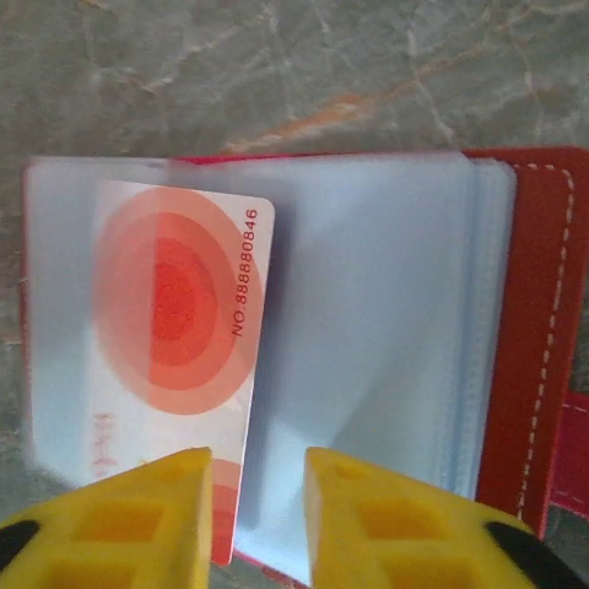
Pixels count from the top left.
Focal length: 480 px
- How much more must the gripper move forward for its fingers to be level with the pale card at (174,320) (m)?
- 0.027m.
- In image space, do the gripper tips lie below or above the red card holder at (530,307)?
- Below.
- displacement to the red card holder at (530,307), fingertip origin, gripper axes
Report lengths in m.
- 0.047m right / 0.033m up / 0.005m forward.
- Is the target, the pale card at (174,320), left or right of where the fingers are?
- Left.
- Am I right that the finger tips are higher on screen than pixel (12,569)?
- Yes.
